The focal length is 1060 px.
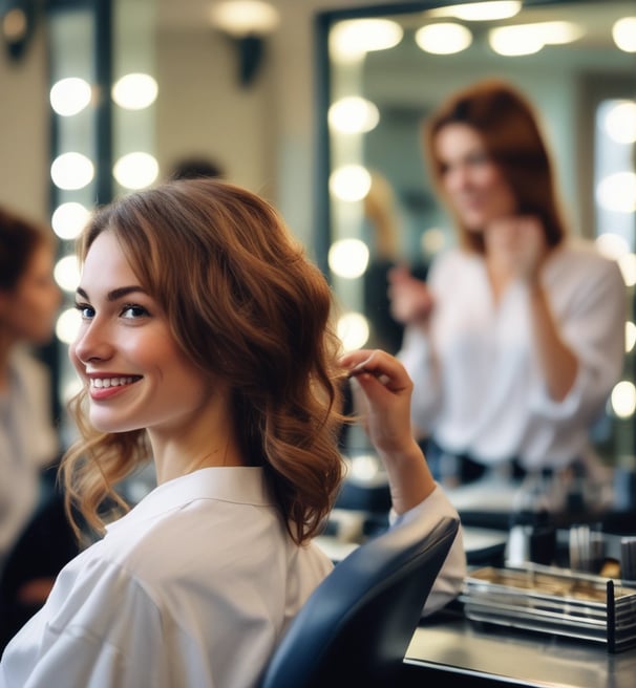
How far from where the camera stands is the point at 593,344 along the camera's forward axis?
7.54ft

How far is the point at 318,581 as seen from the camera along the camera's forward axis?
3.30 ft

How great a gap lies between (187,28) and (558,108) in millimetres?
1796

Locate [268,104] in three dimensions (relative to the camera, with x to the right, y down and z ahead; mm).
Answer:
(-193, -927, 4102)

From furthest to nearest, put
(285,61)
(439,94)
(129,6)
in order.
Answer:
(285,61), (129,6), (439,94)

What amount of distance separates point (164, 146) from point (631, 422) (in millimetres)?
2179

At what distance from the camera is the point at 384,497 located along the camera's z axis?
6.59 feet

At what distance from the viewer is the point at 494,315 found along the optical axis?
2545 millimetres

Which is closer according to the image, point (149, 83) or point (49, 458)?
point (49, 458)

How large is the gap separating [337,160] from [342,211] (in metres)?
0.14

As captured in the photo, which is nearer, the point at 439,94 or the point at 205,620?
the point at 205,620

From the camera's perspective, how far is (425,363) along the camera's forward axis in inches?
102

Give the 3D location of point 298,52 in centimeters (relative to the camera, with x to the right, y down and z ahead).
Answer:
(-7, -109, 395)

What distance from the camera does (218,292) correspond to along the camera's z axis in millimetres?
917

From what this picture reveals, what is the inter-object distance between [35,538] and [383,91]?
1.56 m

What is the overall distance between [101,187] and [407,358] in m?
1.05

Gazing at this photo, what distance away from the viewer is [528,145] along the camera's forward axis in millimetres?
2551

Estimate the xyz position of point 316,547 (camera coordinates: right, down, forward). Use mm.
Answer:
(-2, 208, 1079)

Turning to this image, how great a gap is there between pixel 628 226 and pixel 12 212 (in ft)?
4.86

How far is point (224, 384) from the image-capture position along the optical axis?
0.95 meters

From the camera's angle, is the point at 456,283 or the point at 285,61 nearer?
the point at 456,283

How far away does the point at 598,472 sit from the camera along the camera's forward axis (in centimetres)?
234

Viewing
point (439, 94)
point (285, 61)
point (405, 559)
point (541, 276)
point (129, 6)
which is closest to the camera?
point (405, 559)
